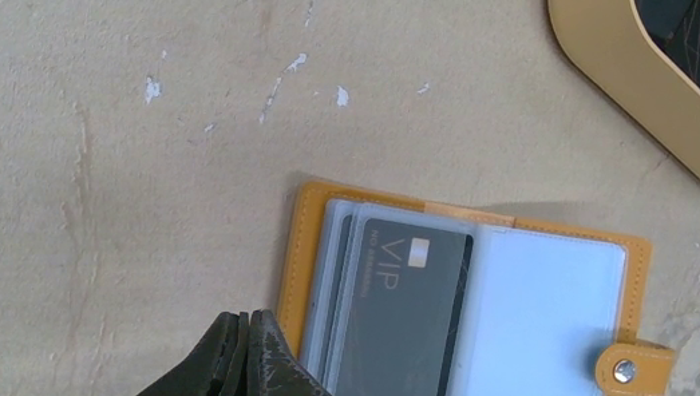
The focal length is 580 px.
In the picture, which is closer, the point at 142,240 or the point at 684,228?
the point at 142,240

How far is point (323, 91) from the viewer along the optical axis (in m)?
0.217

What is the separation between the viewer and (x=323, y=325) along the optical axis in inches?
8.12

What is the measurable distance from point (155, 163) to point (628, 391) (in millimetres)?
203

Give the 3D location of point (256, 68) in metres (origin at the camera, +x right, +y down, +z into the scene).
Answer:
(-0.034, -0.046, 0.204)

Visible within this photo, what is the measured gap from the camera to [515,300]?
0.243 meters

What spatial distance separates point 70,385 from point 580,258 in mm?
201

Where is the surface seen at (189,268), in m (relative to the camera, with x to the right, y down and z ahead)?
(-0.056, 0.025, 0.195)

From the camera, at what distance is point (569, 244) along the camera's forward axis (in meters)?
0.246

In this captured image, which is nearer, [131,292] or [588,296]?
[131,292]

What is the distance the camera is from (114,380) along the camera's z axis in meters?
0.184

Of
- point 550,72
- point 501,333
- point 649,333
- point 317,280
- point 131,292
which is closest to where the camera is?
point 131,292

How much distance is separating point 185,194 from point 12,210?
0.055 metres

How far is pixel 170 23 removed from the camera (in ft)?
0.619

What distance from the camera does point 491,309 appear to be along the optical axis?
24.2 cm

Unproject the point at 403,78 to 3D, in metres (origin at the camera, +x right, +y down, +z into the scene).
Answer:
(0.020, -0.047, 0.233)

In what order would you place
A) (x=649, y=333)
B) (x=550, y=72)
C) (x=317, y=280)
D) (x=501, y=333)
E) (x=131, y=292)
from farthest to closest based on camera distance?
(x=649, y=333) > (x=550, y=72) > (x=501, y=333) > (x=317, y=280) > (x=131, y=292)

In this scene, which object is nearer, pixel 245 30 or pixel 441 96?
pixel 245 30

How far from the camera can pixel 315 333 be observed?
205mm

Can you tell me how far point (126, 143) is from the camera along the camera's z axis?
18.3 centimetres

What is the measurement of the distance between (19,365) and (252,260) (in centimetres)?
8.5

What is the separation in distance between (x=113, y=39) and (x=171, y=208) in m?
0.058

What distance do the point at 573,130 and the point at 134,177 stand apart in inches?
7.79
